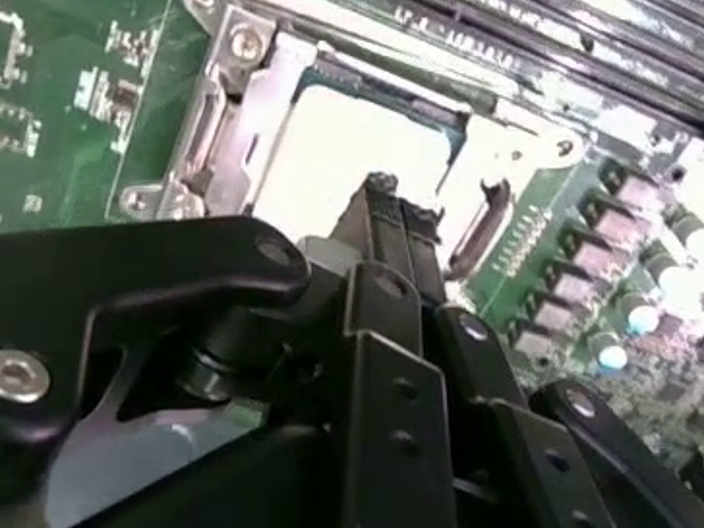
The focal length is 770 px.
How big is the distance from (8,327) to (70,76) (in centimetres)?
12.3

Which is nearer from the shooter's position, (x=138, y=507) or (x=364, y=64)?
(x=138, y=507)

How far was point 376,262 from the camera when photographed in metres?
0.12

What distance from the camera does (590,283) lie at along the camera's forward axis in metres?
0.21

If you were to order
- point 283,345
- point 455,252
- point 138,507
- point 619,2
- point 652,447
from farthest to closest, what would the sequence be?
point 652,447, point 455,252, point 619,2, point 283,345, point 138,507

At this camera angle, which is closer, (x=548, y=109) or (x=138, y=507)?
(x=138, y=507)

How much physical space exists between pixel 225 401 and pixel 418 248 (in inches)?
2.06

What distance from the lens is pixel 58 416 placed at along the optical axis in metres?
0.07

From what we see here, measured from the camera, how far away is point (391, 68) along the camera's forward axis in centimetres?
17.9

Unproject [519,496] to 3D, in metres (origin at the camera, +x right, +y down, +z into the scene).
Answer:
(0.019, 0.026, 0.086)

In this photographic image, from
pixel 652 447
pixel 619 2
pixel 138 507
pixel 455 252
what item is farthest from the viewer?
pixel 652 447

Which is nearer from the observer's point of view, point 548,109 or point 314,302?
point 314,302

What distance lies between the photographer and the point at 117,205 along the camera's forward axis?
19.9 cm

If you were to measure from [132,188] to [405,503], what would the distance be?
0.474 ft

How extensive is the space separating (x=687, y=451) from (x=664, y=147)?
11.1 cm

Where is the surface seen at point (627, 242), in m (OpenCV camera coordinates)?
(0.074, -0.006, 0.209)

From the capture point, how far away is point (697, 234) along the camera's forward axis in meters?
0.20

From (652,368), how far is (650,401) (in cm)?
1.3

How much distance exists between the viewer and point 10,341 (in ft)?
0.24

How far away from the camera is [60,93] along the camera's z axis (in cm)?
18.3

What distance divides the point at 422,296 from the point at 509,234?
8.6 cm

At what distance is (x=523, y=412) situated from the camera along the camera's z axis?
101 millimetres

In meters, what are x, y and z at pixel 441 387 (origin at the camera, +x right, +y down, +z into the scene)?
(0.011, 0.016, 0.096)
